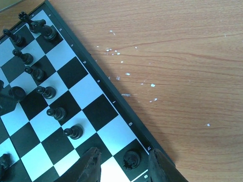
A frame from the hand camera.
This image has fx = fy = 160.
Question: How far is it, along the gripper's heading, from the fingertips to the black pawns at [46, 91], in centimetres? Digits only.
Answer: 10.2

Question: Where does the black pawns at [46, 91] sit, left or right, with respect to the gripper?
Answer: left

